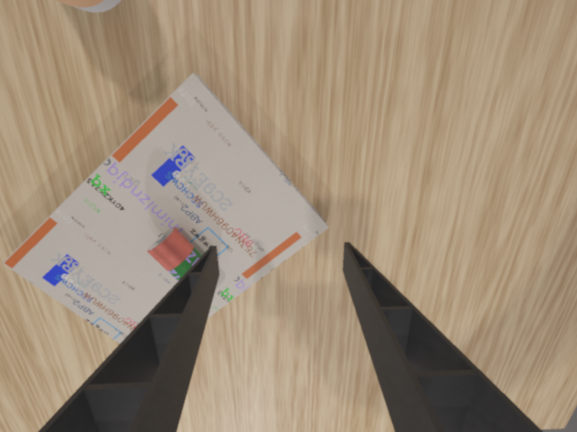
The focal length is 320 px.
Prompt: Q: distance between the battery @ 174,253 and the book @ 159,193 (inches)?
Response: 1.8 inches

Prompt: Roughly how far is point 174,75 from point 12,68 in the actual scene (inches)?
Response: 4.0 inches

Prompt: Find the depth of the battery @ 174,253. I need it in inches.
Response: 8.9 inches

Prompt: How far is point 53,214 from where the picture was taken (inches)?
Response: 9.2 inches

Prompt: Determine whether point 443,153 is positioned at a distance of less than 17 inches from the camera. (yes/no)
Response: yes

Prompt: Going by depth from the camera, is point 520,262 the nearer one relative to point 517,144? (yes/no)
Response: no

